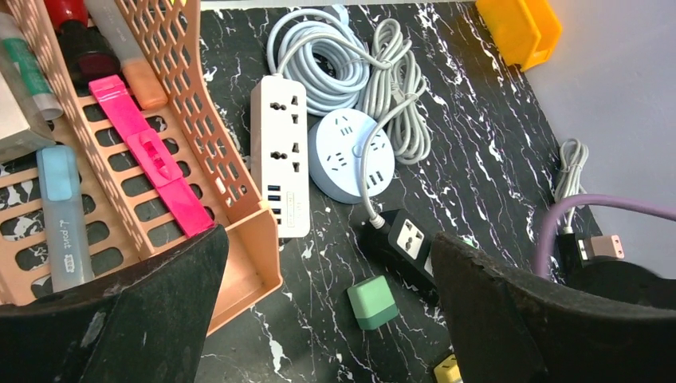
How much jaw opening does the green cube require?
0.044 meters.
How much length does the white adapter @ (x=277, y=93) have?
0.157 meters.
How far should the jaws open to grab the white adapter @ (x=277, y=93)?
0.054 meters.
